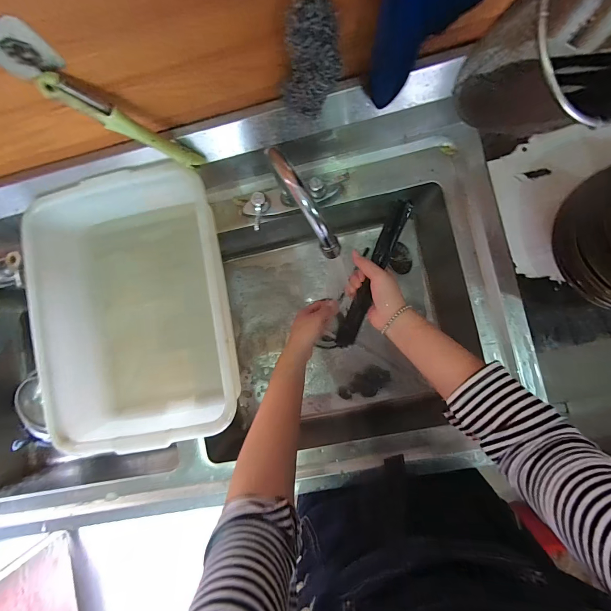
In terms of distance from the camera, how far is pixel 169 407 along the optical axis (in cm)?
55.8

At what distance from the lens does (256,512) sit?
0.312 m

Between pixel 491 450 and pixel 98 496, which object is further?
pixel 98 496

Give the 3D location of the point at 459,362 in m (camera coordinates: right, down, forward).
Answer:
(0.192, 0.071, 0.394)

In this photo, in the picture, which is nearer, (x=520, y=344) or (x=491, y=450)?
(x=491, y=450)

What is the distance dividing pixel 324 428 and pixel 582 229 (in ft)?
1.943

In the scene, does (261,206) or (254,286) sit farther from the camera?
(254,286)

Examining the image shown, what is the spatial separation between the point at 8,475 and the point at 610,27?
131.9 cm

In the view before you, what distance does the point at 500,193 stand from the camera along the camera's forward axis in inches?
20.06

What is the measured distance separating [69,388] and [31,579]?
1.012 metres

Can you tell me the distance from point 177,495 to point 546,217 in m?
0.774

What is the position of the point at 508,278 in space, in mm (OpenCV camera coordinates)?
(325, -43, 504)

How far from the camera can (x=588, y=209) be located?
1.275ft

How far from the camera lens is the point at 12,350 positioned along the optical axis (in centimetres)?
68.6

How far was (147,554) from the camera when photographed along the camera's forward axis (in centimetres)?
140.7

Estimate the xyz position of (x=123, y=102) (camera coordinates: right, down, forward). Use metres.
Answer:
(-0.222, -0.248, 0.385)

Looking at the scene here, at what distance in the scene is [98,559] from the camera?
127.9 cm

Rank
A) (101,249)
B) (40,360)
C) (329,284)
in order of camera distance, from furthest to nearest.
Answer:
(329,284)
(101,249)
(40,360)

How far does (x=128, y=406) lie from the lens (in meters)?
0.550

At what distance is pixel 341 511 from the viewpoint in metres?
0.476

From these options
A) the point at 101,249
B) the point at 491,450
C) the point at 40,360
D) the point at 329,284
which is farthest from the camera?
the point at 329,284

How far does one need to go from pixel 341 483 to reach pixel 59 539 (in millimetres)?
1231

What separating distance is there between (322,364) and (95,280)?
1.553 ft
